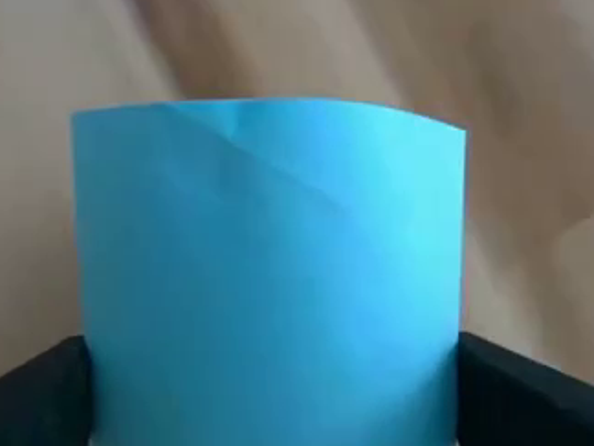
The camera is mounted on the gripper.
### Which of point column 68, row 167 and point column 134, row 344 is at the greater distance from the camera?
point column 68, row 167

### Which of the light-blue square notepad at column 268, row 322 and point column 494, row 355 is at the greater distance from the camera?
point column 494, row 355

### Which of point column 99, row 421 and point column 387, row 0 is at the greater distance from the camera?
point column 387, row 0

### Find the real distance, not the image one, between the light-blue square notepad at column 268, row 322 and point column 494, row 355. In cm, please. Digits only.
4.1

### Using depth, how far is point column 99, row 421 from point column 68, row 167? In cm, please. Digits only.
5.3

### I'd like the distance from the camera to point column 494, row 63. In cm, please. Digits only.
13.9

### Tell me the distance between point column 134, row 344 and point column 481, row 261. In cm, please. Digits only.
8.3

